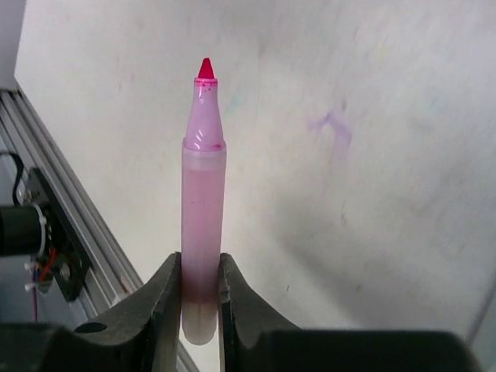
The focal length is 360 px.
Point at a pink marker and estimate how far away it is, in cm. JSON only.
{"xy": [203, 143], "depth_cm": 10.8}
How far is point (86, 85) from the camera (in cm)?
37.6
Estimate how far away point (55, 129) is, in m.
0.437
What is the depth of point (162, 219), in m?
0.286
